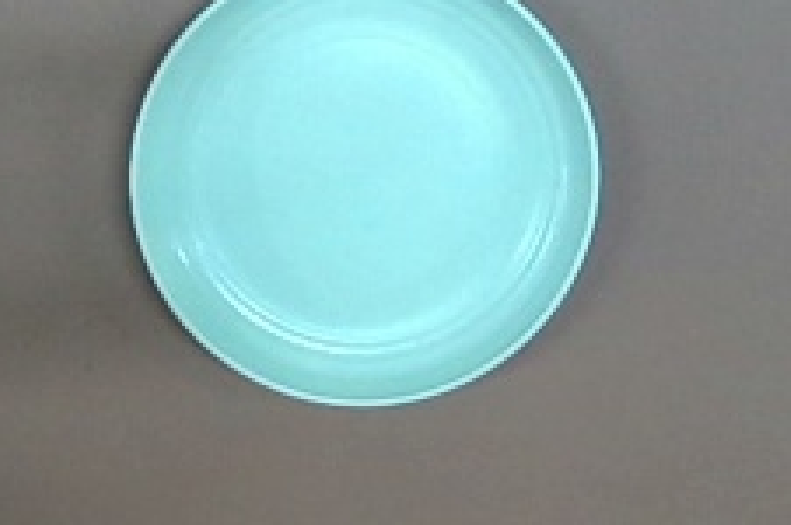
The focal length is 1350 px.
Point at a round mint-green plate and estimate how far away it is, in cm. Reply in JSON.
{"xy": [369, 138], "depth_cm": 58.3}
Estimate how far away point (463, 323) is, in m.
0.601
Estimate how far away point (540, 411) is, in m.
0.623
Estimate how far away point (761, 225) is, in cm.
60.1
